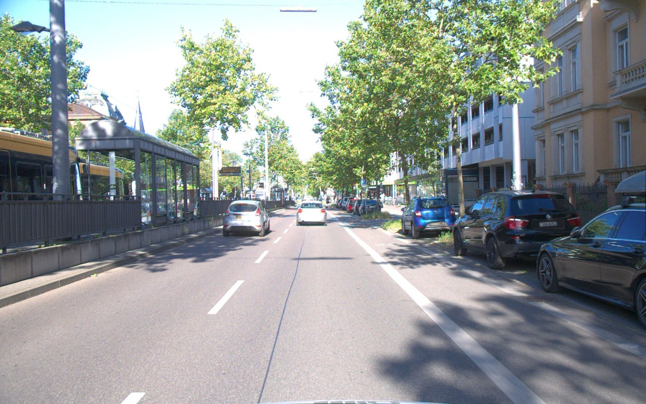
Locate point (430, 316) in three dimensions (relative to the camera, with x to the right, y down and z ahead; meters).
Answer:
(1.33, 1.46, 7.07)

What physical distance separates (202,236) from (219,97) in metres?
13.3

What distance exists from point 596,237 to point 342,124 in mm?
20421

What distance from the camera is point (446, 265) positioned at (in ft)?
41.6

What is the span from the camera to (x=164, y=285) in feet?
31.2

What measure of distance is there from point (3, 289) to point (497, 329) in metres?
7.20

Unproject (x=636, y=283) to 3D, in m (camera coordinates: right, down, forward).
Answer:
(3.85, 1.00, 6.77)

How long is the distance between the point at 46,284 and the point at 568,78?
86.5 ft

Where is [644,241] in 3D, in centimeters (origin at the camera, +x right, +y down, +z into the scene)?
(385, 50, 662)

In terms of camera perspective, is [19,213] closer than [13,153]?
Yes

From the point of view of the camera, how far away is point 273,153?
233 ft

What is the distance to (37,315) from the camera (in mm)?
7078

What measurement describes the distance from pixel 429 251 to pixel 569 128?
626 inches

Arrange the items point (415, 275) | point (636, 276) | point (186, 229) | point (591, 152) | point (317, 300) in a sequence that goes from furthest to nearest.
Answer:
point (591, 152)
point (186, 229)
point (415, 275)
point (317, 300)
point (636, 276)

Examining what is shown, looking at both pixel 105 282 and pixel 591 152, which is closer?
pixel 105 282

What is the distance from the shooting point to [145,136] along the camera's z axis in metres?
17.1

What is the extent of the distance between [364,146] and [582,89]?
10.8 m

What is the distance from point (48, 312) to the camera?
288 inches

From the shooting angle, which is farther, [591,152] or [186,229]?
[591,152]

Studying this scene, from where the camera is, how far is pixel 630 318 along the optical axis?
693 centimetres

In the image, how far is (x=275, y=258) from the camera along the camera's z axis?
13865mm

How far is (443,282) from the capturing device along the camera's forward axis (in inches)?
396

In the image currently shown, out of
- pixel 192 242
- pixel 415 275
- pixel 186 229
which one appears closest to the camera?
pixel 415 275
